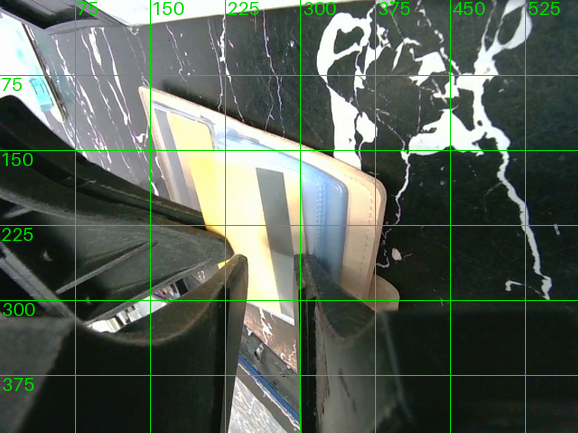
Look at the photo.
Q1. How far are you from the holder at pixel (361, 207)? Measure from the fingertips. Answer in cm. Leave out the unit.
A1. 5

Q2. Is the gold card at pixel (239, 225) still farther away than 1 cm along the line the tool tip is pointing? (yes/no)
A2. Yes.

